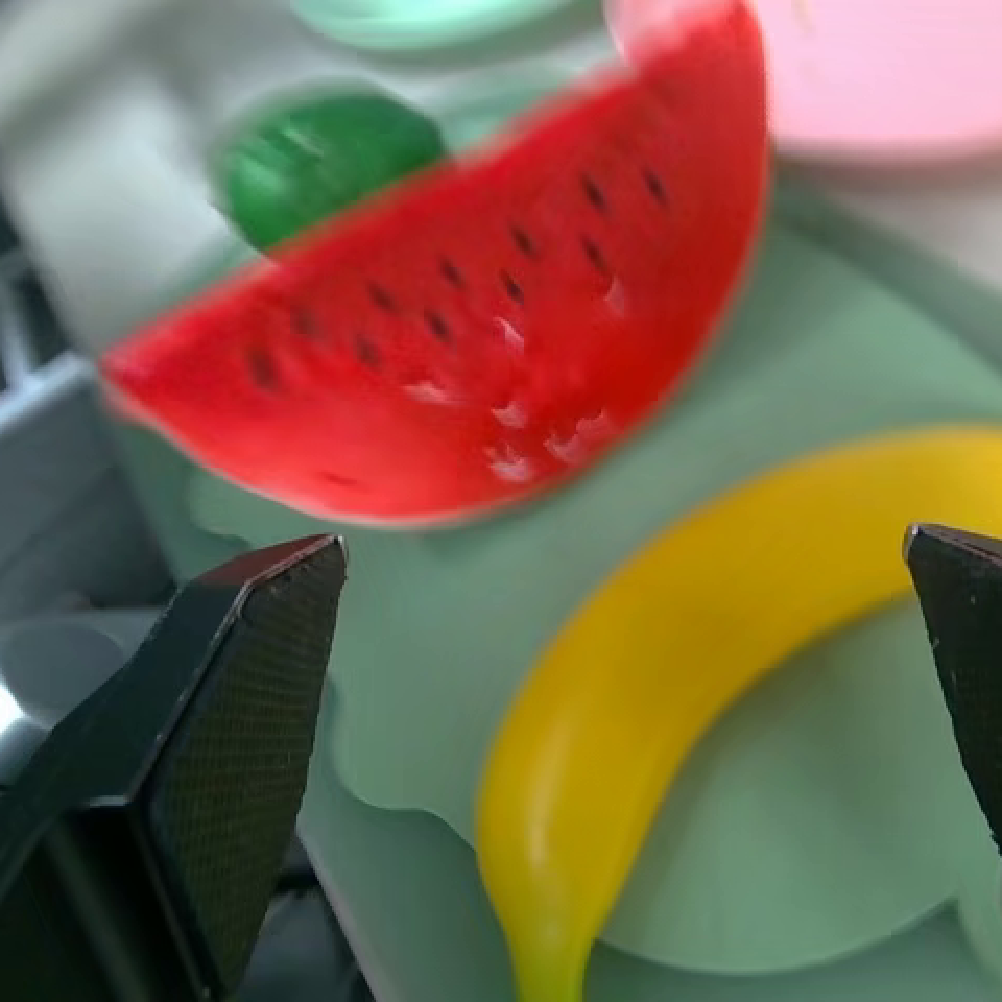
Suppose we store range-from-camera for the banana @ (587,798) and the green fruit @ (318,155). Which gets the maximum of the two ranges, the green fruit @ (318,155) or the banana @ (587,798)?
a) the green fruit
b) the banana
a

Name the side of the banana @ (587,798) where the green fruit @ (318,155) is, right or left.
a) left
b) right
a

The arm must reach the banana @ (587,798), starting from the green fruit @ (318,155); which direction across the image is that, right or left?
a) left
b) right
b

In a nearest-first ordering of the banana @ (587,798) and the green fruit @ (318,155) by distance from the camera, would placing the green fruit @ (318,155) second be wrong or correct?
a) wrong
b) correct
b

